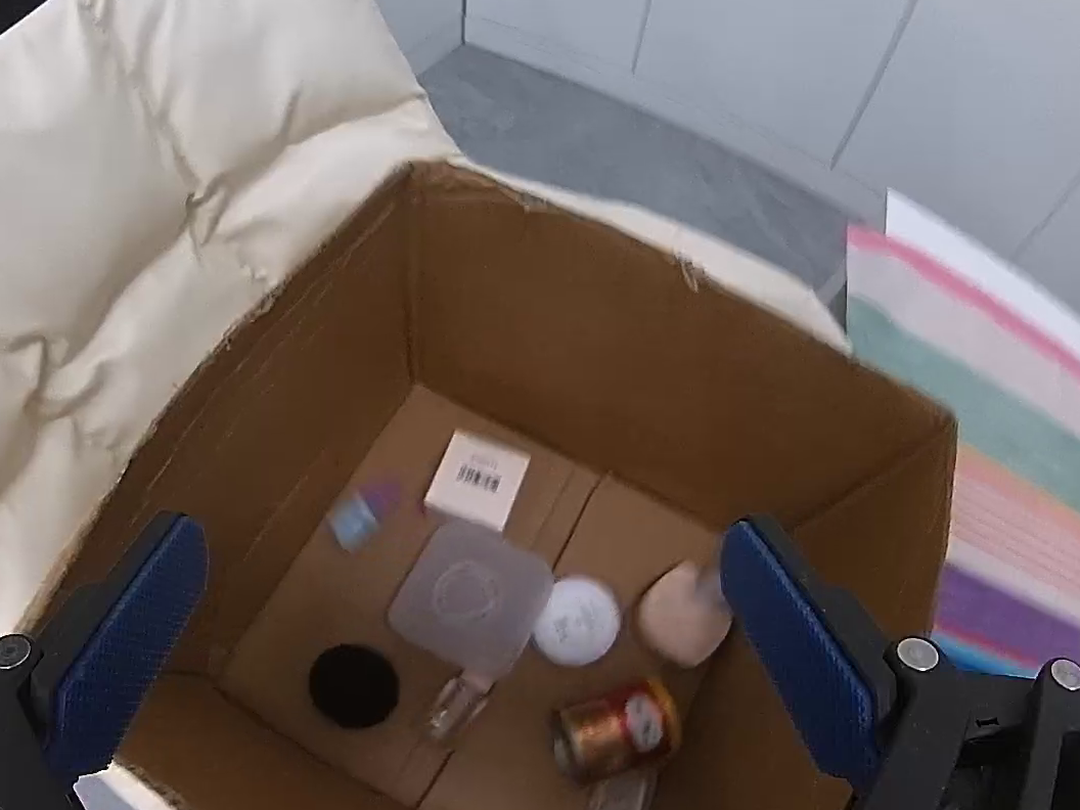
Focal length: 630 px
**I'm curious how wide the pale carton near column 477, row 479 is.**
50 mm

**Compare the depth of the small bottle near column 363, row 513 and the frosted square case near column 471, row 595; which is closer to the camera?**
the frosted square case

**ok so the pale carton near column 477, row 479 and the cardboard box near column 670, row 303, which one is further away from the camera in this shot**
the pale carton

**What's the depth to the white round lid near column 575, row 620?**
354 mm

